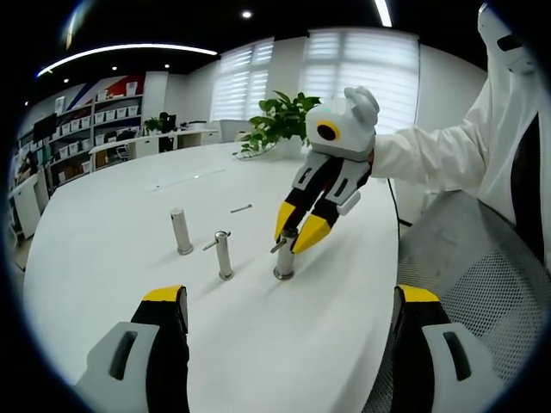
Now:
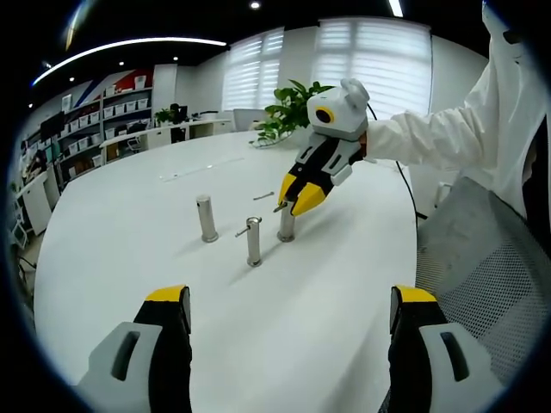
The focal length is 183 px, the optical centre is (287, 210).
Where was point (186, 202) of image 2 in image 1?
[166, 214]
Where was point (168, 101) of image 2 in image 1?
[157, 109]
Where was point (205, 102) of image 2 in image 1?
[193, 112]
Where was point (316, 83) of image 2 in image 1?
[301, 94]
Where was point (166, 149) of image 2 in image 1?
[153, 158]
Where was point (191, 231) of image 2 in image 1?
[169, 243]
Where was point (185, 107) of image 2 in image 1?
[174, 117]
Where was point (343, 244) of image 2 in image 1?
[319, 257]
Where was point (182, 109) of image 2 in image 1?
[171, 118]
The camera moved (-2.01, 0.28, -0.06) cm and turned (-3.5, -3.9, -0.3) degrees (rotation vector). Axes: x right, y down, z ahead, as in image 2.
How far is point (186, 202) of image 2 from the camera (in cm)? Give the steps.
Match in image 1: (166, 214)
Lens distortion: too large to triangulate
Estimated depth ≈ 32.5 cm
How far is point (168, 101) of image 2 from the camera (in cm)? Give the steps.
Match in image 1: (157, 109)
Lens distortion: too large to triangulate
Estimated depth ≈ 351.5 cm
